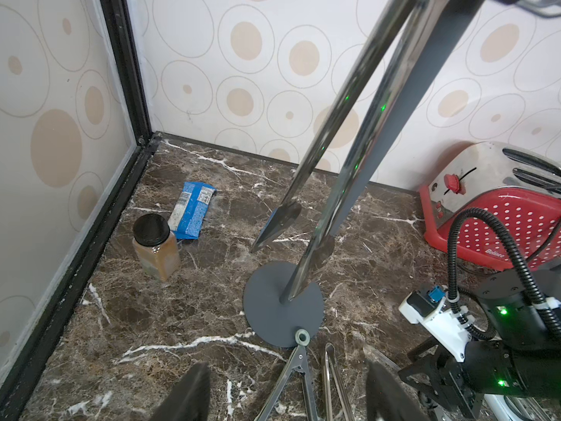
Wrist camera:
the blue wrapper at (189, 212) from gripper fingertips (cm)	42.6
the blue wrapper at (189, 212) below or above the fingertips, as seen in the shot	above
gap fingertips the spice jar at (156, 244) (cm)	29.7
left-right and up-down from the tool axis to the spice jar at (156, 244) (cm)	left 17.1, down 7.9
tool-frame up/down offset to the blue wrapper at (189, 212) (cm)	down 9.8
